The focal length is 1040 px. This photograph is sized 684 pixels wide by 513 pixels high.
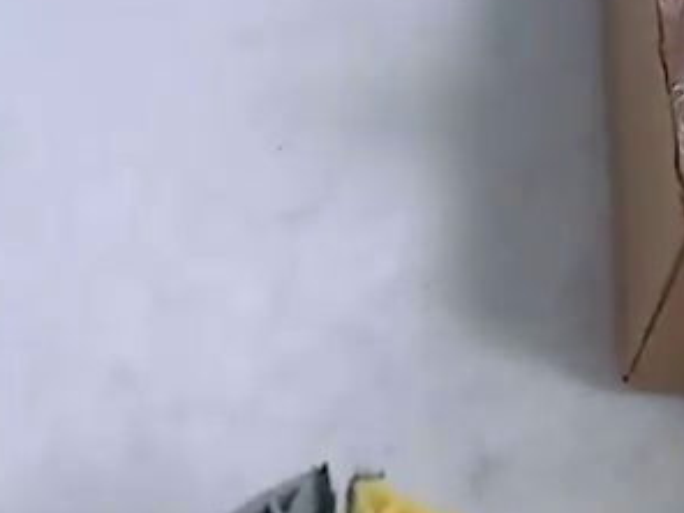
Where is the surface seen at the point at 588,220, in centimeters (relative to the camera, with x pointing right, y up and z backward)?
(6.9, 1.0, -29.0)

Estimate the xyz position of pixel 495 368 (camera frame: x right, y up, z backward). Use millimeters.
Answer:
(39, -29, -264)

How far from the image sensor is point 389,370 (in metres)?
0.27

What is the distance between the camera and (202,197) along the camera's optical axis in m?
0.30

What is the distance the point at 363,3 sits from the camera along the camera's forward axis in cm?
33.9

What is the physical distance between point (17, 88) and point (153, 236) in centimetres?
7.3

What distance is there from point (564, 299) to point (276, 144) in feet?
0.32

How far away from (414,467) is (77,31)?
18.1 centimetres

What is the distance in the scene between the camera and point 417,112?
1.028 feet

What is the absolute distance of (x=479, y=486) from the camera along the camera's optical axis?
24.7 centimetres

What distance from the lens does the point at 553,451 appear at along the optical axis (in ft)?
0.82

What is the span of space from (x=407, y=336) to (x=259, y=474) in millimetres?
53

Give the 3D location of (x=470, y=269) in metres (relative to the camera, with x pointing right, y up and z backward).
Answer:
(0.035, -0.003, -0.281)

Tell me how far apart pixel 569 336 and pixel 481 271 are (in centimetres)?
3.0

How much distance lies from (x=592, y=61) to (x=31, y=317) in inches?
7.22

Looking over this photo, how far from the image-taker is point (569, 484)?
0.808 feet

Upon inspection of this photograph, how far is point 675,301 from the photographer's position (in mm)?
224

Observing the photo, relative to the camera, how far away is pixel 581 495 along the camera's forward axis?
24.5 cm
